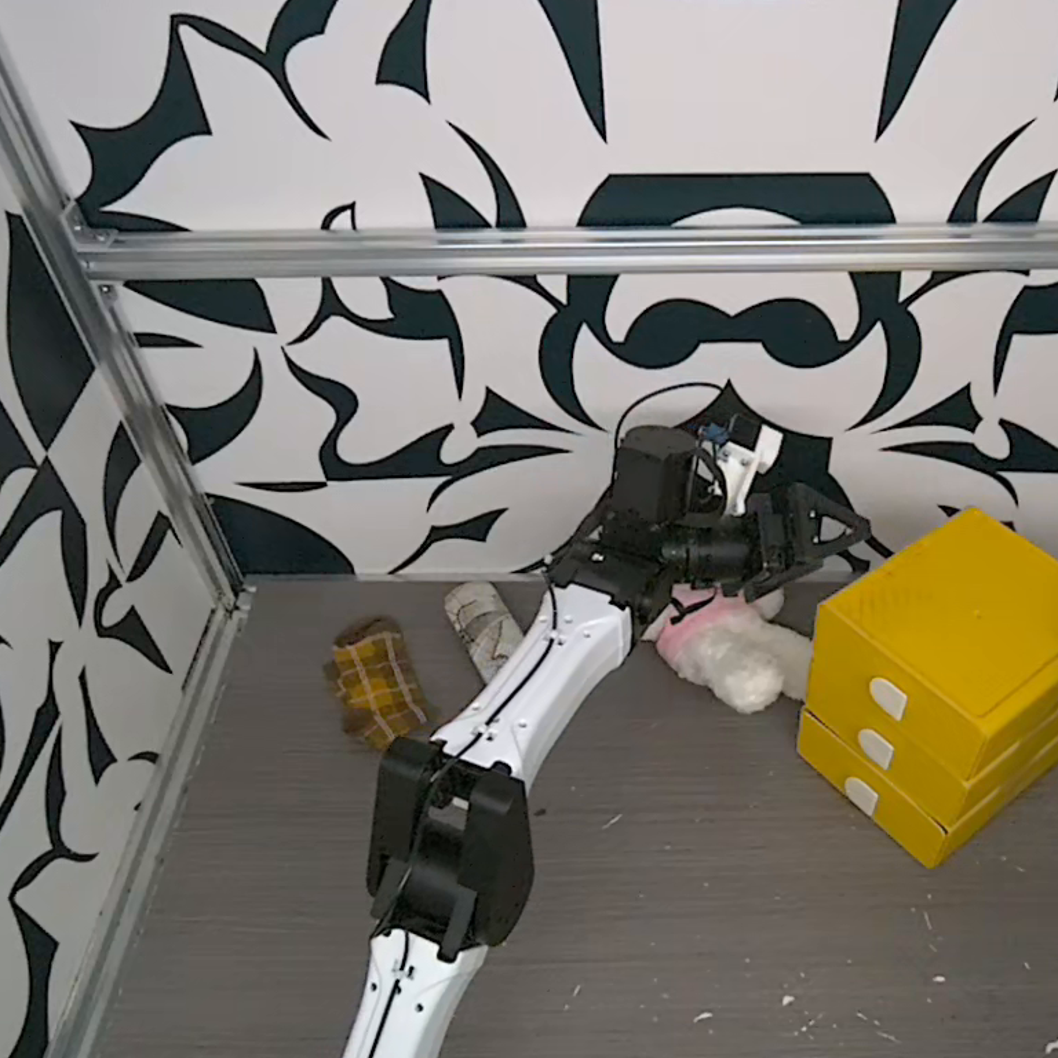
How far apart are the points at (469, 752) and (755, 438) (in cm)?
40.2
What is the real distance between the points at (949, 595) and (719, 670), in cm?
23.0
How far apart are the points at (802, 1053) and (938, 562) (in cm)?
44.3
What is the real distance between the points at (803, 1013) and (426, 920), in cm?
38.7
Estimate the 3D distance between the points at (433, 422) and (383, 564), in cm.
21.9
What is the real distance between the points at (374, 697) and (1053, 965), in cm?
71.7
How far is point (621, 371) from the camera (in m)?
1.064
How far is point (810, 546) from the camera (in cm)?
83.4
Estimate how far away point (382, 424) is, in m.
1.116
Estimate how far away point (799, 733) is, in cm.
104.9
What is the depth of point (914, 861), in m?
0.987
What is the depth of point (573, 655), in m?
0.719
